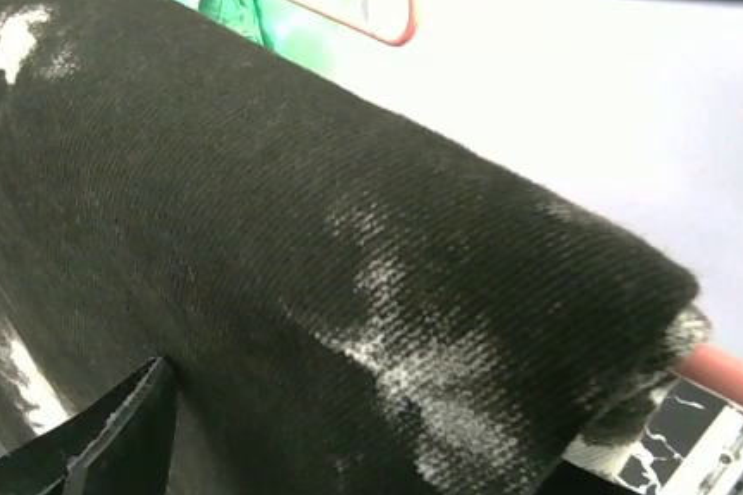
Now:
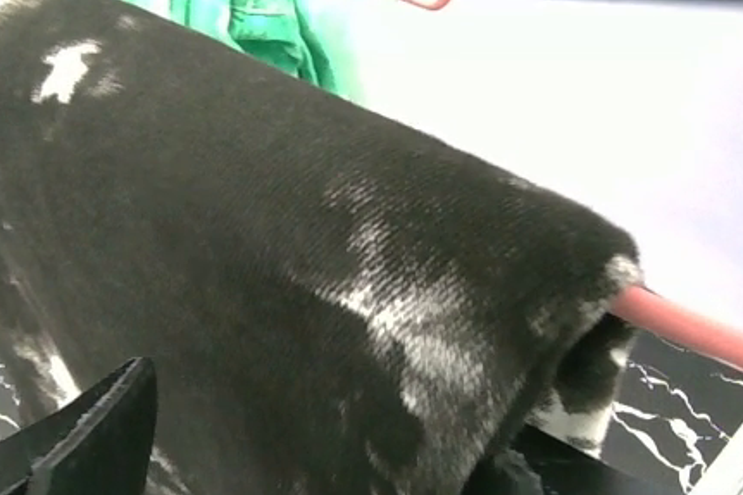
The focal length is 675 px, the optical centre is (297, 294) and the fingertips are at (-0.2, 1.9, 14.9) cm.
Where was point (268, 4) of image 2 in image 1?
[235, 26]
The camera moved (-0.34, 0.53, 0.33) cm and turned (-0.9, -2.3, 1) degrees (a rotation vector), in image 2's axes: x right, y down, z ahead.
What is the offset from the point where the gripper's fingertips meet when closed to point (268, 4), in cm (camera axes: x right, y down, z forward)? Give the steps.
Same point in image 1: (235, 26)
Lens distortion: small, but the shift is too small to rely on once the turn is undone
Depth ≈ 31.8 cm
Right of the camera = (x - centre x) · depth / focal length = (268 - 297) · 31.8 / 675 = -1.4 cm
Down from the camera = (y - centre y) · depth / focal length = (4 - 294) · 31.8 / 675 = -13.7 cm
Offset = (right, down, depth) - fingertips = (-1.4, -13.7, 31.8) - (-0.2, 1.9, 14.9) = (-1.2, -15.6, 16.9) cm
Between the fingers? no
